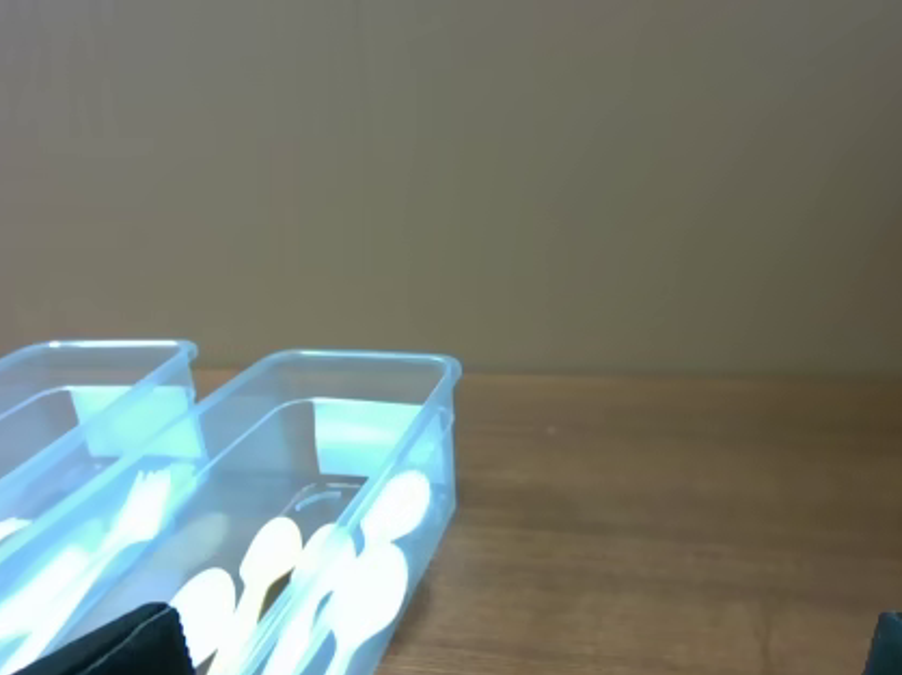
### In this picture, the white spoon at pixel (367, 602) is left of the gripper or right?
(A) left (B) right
A

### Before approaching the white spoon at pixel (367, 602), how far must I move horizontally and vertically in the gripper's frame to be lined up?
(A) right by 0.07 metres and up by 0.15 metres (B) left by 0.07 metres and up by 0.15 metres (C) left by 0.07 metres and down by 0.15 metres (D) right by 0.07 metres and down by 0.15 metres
C

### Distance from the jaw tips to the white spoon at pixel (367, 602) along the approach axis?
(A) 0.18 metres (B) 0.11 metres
A

